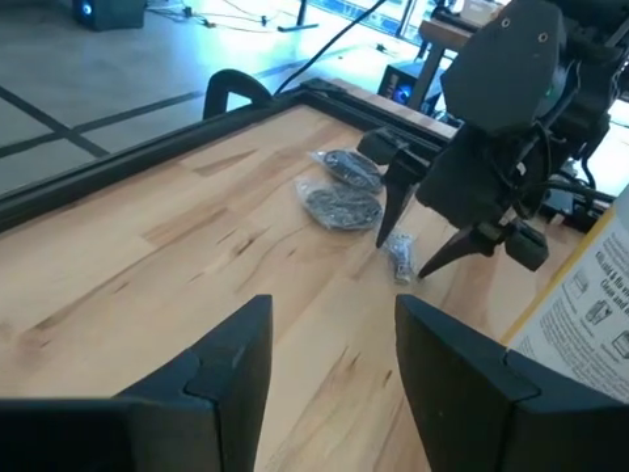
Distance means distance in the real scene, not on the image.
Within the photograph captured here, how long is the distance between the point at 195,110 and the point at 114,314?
8.171 feet

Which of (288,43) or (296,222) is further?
(288,43)

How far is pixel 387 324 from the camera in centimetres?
35.8

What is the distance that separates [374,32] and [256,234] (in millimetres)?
4784

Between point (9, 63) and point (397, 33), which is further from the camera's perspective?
point (397, 33)

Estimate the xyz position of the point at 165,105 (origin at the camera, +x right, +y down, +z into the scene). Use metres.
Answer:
(-0.895, -0.783, 2.524)

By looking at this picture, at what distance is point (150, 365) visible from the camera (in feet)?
0.898

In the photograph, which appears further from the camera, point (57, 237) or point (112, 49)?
point (112, 49)

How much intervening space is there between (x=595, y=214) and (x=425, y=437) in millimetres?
623

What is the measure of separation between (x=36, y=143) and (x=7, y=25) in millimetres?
1671

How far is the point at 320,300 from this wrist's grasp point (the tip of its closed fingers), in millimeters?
253

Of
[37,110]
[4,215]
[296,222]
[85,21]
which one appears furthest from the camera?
[85,21]

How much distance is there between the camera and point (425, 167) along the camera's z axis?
37.3 cm

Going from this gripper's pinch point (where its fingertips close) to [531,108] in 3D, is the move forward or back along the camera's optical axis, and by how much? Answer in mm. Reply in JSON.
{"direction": "forward", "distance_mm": 138}

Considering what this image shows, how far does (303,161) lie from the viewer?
0.544 metres

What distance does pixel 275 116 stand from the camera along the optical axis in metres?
0.633

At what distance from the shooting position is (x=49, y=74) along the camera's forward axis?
8.152ft

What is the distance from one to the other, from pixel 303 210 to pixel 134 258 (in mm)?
185

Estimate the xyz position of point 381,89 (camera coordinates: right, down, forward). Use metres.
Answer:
(0.381, -0.829, 2.425)

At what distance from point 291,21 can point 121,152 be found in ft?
15.798

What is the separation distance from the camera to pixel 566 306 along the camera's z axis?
0.194 m

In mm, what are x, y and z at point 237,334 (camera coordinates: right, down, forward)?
(-14, 18, 79)

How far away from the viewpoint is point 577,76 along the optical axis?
0.289 meters

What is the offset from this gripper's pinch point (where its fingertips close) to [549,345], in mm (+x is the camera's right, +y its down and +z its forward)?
(103, 31, 89)

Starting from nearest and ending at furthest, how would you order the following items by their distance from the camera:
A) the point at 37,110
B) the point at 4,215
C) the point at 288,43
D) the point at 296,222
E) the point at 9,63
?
the point at 4,215 < the point at 296,222 < the point at 37,110 < the point at 9,63 < the point at 288,43

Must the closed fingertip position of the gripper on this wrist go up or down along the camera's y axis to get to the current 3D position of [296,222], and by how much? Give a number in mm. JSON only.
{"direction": "up", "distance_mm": 34}

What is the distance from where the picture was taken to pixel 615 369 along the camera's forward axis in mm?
171
